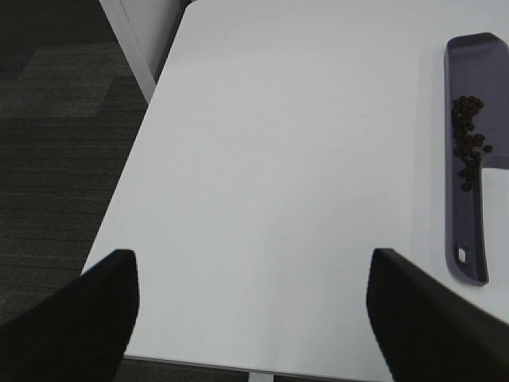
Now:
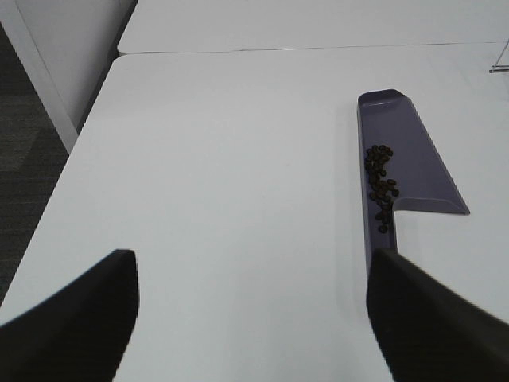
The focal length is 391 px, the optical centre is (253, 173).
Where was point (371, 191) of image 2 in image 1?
[456, 146]
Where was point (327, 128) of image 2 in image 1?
[409, 77]
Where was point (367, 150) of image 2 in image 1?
[453, 102]
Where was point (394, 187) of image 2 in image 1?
[483, 142]
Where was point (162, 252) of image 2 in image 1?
[238, 199]
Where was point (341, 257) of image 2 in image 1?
[419, 213]
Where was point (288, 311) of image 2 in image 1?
[361, 262]
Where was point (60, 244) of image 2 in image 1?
[145, 187]
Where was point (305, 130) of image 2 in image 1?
[384, 80]
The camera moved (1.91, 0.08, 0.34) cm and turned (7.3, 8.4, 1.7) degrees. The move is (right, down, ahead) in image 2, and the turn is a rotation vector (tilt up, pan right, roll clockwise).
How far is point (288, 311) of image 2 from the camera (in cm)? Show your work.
Match in image 1: (361, 262)
Lens distortion: small
Corrected for the turn = (361, 262) rotated by (-7.3, -8.4, -1.7) degrees = (307, 310)
Parallax in x = 307 - 288 = 19 px
Pixels from centre = 307 - 253 = 54 px
Depth = (focal length * move right - pixels from centre * move ahead) / parallax = (391 * 1.91 - 54 * 0.34) / 19 = (746.81 - 18.36) / 19 = 728.45 / 19 = 38.3 cm
